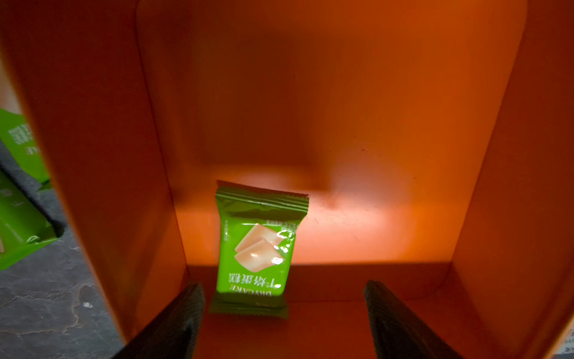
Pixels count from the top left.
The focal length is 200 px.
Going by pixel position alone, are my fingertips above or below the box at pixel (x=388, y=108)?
below
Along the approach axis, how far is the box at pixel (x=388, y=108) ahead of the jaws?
about 4.8 cm
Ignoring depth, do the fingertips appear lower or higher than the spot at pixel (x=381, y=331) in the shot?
higher
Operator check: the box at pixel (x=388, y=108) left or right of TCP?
right
